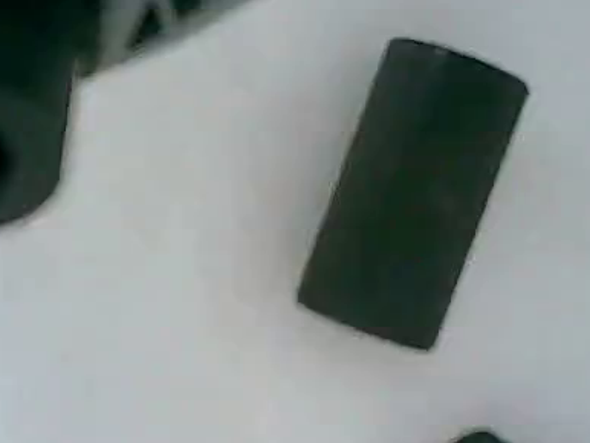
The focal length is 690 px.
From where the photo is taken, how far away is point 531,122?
211mm

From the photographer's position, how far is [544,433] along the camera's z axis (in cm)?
18.9

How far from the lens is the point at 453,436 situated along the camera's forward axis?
0.191 metres

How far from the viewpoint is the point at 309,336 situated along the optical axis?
199mm

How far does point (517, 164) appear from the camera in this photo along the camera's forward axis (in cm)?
20.9

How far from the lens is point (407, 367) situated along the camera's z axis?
0.642ft

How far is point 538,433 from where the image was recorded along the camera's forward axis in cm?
18.9
